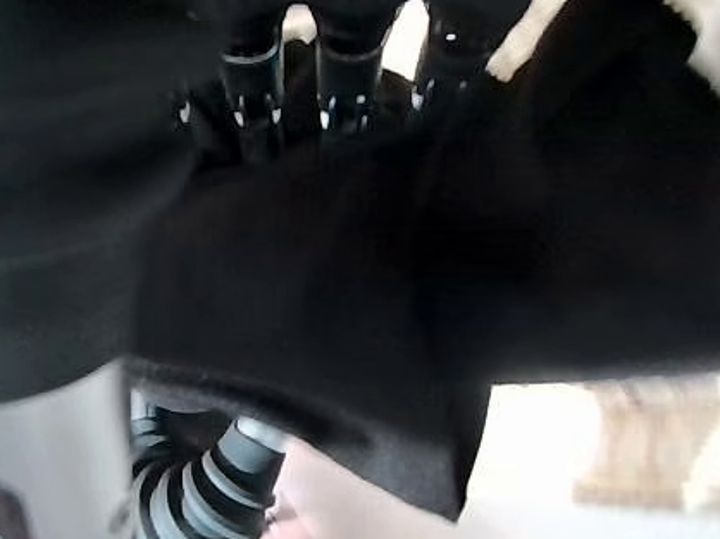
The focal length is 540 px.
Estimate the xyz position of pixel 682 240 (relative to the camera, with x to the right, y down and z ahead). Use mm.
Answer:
(80, -6, 155)

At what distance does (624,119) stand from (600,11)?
1.08 inches

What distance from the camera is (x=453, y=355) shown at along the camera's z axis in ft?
0.486

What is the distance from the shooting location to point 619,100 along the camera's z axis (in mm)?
161

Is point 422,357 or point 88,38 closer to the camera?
point 88,38

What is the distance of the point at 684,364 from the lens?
149mm

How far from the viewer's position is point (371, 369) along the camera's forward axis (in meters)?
0.145

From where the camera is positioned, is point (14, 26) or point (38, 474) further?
point (38, 474)

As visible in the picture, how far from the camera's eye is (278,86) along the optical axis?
14.2 cm

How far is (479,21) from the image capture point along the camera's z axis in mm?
100

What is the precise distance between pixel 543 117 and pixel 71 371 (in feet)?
0.441

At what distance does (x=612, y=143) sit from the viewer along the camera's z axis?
15.9cm

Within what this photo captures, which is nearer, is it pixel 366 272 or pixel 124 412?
pixel 124 412

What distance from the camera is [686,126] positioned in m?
0.159

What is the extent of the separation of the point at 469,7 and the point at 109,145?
0.200 ft

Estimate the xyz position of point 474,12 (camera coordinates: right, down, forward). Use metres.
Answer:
(0.018, -0.041, 0.096)

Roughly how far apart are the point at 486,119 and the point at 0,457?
135 millimetres

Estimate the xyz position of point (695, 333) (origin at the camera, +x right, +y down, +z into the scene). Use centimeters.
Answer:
(8.2, 1.7, 15.0)

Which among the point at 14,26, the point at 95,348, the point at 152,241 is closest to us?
the point at 14,26

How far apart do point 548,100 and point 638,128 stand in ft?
0.077

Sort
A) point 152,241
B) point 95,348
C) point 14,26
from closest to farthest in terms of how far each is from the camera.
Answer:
1. point 14,26
2. point 95,348
3. point 152,241

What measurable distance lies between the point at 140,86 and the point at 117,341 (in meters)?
0.039

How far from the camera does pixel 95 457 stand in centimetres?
9.1
